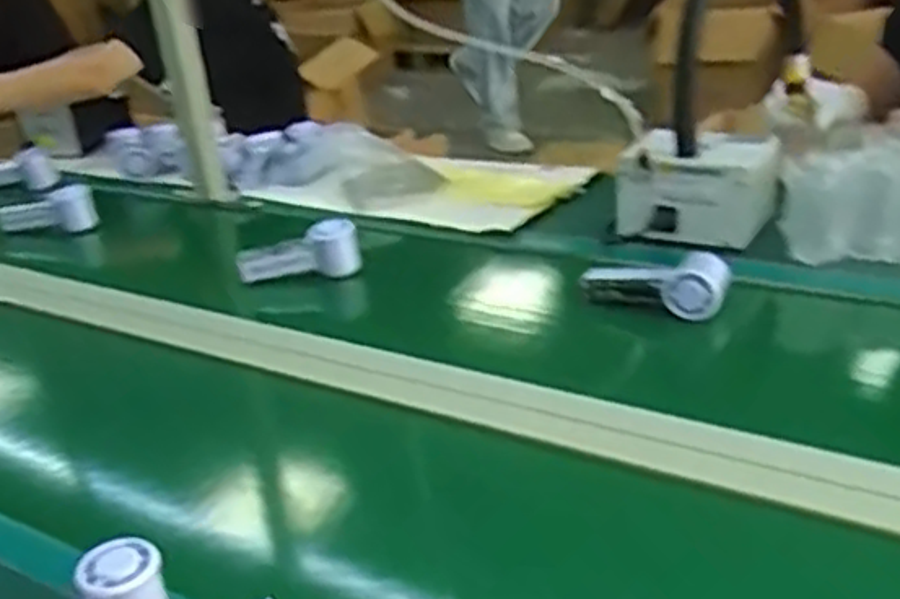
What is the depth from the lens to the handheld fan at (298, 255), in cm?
127.8
